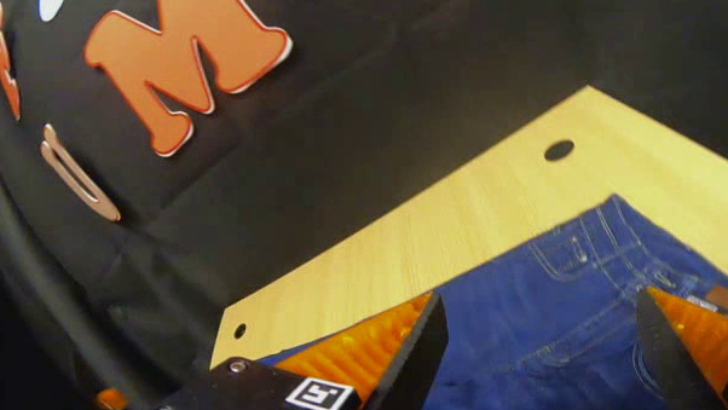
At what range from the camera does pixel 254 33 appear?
0.520 m

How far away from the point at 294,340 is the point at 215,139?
407mm

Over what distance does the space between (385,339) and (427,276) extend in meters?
0.456

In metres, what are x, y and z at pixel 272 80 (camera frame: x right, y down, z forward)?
(-0.153, -0.200, 0.565)

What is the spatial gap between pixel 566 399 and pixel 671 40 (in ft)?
2.186

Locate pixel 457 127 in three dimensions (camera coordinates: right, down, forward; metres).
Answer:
(0.152, -0.143, 0.607)

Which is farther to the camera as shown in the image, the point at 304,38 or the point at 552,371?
the point at 304,38

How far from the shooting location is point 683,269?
27.7cm

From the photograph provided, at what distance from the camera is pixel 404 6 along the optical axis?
48.5 centimetres

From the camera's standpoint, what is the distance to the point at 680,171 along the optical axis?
364mm

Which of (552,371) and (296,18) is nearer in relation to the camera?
(552,371)

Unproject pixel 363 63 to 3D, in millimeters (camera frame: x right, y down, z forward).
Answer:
(-11, -231, 543)

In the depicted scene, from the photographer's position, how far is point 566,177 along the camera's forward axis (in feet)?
1.664

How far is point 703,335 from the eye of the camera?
0.076 metres

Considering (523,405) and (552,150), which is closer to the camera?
(523,405)

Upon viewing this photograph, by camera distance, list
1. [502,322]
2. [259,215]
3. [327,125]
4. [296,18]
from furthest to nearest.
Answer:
[259,215]
[327,125]
[296,18]
[502,322]

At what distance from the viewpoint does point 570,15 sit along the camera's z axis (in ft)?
1.532

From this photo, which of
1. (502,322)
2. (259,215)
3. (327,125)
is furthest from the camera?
(259,215)

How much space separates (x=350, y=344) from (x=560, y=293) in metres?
0.328

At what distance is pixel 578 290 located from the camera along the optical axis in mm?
351

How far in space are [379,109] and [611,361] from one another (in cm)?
49.6

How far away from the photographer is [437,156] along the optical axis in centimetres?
64.5

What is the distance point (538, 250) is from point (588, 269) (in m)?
0.080
